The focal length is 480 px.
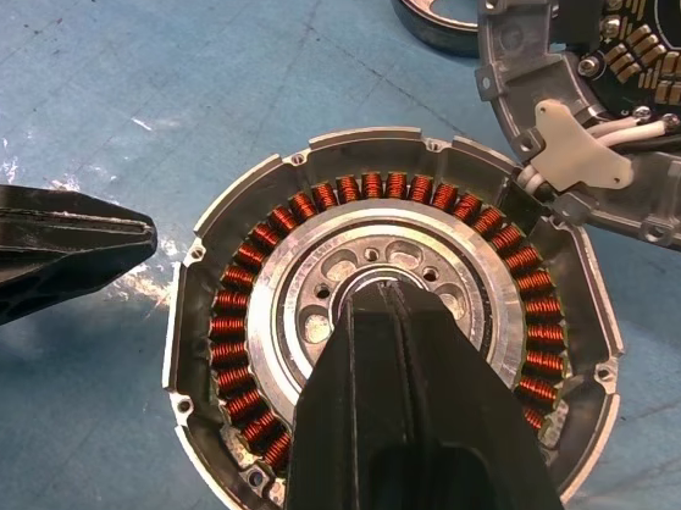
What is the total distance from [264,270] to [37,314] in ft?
0.277

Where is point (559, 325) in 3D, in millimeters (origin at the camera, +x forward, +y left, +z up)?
(109, -49, -16)

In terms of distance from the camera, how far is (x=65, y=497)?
0.125m

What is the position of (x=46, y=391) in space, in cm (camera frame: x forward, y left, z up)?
(13.8, 8.4, -3.9)

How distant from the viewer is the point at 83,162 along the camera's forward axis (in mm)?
174

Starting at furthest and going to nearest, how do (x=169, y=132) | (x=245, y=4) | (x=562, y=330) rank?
(x=245, y=4), (x=169, y=132), (x=562, y=330)

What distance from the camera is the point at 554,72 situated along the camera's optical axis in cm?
10.5

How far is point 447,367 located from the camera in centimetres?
6.7

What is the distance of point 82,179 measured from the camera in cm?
17.1

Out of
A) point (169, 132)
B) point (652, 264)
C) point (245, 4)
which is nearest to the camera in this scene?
point (652, 264)

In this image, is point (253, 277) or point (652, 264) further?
point (652, 264)

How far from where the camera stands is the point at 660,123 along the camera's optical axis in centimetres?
9.5

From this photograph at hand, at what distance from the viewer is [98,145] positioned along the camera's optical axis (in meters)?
0.177

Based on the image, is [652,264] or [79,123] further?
[79,123]

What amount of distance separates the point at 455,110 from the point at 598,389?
11.1 cm

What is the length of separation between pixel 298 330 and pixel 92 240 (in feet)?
0.168

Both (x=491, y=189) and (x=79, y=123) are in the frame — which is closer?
(x=491, y=189)

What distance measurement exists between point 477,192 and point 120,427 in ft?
0.377

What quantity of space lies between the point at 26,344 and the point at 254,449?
9.0 centimetres

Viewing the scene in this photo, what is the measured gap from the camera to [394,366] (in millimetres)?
70

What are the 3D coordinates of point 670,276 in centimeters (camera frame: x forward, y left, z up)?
(13.8, -9.3, -0.6)

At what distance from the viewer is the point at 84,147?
0.582ft

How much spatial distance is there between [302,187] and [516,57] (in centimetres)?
5.9
